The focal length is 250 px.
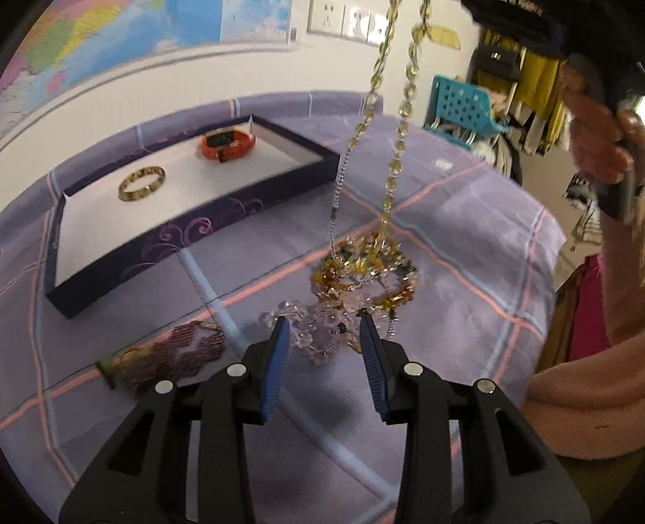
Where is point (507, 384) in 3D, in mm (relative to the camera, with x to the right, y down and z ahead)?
(130, 88, 123)

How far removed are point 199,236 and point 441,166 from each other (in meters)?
0.356

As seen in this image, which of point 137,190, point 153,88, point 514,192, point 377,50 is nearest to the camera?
point 137,190

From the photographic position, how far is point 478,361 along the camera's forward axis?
0.446 feet

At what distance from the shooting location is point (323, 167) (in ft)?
0.777

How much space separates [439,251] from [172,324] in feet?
0.715

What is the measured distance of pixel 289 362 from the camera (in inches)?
5.11

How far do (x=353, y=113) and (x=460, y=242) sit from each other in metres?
0.474

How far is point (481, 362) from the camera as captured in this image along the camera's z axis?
5.35 inches

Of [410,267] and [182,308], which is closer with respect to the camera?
[182,308]

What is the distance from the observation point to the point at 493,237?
0.771 ft

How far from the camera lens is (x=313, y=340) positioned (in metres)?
0.141

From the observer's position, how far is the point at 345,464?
0.306 ft

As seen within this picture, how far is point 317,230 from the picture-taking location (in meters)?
0.206

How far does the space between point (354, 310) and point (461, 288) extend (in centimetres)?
9.5

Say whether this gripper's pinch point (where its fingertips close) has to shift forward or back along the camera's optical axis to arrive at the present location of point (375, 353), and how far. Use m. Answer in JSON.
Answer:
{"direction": "back", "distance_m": 0.042}

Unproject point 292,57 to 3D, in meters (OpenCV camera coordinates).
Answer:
(-0.061, -0.397, 0.363)

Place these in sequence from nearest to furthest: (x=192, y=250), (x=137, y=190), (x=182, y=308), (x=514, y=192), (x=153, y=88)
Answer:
(x=182, y=308), (x=192, y=250), (x=137, y=190), (x=153, y=88), (x=514, y=192)

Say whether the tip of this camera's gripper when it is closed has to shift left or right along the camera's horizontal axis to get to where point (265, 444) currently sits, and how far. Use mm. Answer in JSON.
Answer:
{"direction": "left", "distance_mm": 29}

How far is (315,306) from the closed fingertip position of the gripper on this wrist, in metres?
0.028

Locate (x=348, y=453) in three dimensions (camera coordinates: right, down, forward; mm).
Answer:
(13, 99, 98)

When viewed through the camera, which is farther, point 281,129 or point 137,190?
point 281,129

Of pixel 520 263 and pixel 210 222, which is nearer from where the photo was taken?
pixel 210 222

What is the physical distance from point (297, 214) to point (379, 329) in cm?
12.3

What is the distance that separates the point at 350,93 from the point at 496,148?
86.2 cm

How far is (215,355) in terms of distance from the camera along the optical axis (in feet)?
0.410

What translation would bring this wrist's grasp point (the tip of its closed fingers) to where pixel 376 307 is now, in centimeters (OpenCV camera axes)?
(3.5, -0.3, 3.0)
